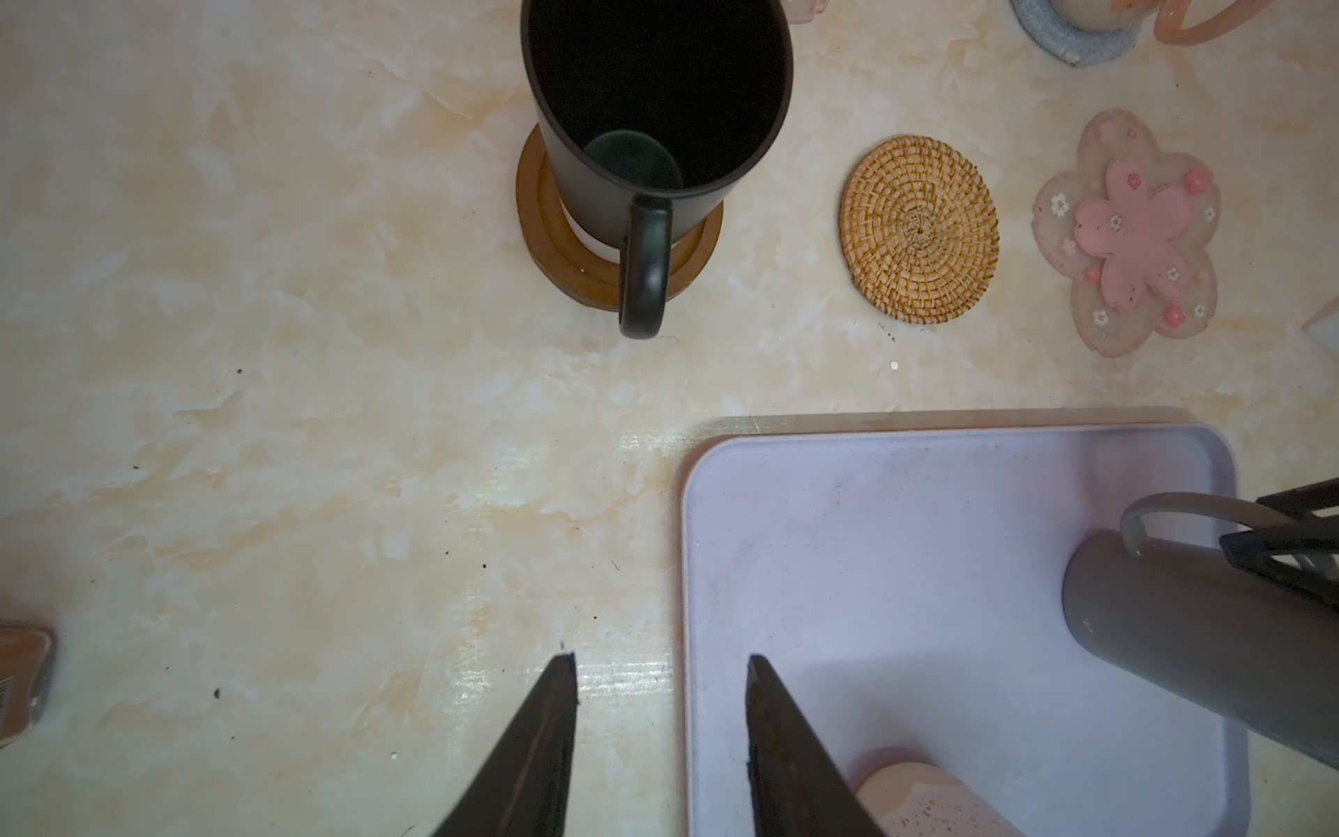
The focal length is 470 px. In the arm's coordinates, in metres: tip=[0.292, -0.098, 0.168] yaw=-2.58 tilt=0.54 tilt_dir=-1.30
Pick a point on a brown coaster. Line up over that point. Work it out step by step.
Brown coaster: pixel (918, 210)
Going straight down, the gripper lands at: (604, 527)
Error right in the picture ≈ 0.189 m
Error up in the picture ≈ 0.171 m
Picture right, in the arm's axes = (cos(yaw), sin(yaw)) = (cos(-2.58), sin(-2.58)) = (-0.846, -0.533)
Picture up, in the arm's axes = (-sin(yaw), cos(yaw)) = (0.533, -0.846)
Move = error right × picture right + error up × picture up = 0.189 × (-0.846, -0.533) + 0.171 × (0.533, -0.846) = (-0.069, -0.245) m
Target = tip + move = (0.292, -0.098) + (-0.069, -0.245) = (0.223, -0.343) m
Length of the move = √((-0.069)² + (-0.245)²) = 0.255 m
Lined up before moving (within 0.02 m)? 0.255 ≥ 0.02, so no
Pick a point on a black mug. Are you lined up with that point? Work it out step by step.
Black mug: pixel (648, 134)
Going straight down, the gripper lands at: (604, 527)
Error right in the picture ≈ 0.022 m
Error up in the picture ≈ 0.191 m
Picture right, in the arm's axes = (cos(yaw), sin(yaw)) = (cos(-2.58), sin(-2.58)) = (-0.846, -0.533)
Picture up, in the arm's axes = (-sin(yaw), cos(yaw)) = (0.533, -0.846)
Move = error right × picture right + error up × picture up = 0.022 × (-0.846, -0.533) + 0.191 × (0.533, -0.846) = (0.083, -0.173) m
Target = tip + move = (0.292, -0.098) + (0.083, -0.173) = (0.375, -0.271) m
Length of the move = √(0.083² + (-0.173)²) = 0.192 m
Lined up (within 0.02 m)? 0.192 ≥ 0.02, so no
